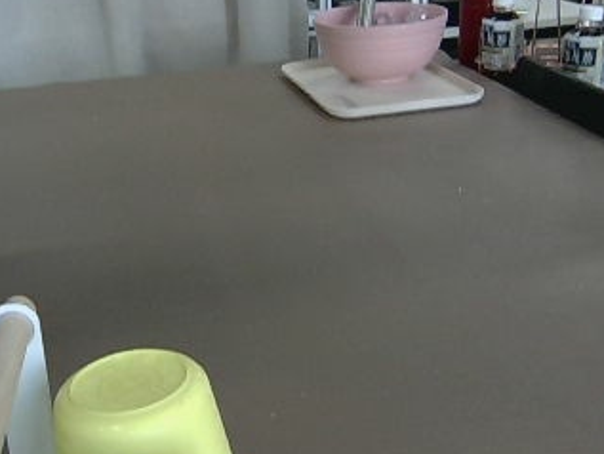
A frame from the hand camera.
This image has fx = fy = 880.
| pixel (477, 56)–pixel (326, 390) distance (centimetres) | 91.3 |
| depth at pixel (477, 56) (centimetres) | 139.3 |
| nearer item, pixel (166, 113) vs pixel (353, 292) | pixel (353, 292) |
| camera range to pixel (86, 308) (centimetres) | 70.8 |
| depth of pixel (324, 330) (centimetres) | 67.1 |
